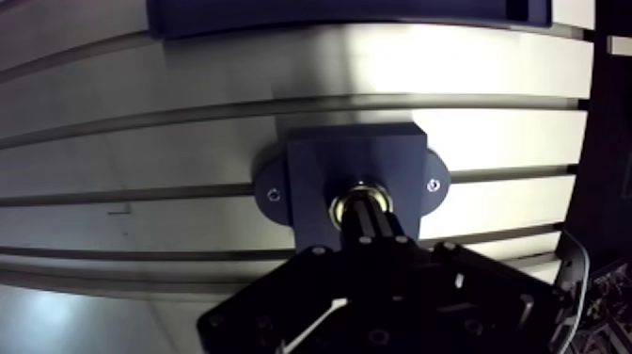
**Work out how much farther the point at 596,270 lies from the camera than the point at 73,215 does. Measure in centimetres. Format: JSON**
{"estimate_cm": 117.4}

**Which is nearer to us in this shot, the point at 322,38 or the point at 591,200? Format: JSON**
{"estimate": "point at 322,38"}

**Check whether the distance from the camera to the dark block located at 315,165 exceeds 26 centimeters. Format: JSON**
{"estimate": false}

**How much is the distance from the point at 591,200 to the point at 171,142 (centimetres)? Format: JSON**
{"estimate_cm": 175.9}

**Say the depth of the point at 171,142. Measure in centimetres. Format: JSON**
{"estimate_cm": 20.8}

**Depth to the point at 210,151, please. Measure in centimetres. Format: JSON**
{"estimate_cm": 21.1}

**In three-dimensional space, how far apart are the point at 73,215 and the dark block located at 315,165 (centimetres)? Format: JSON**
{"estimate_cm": 18.6}

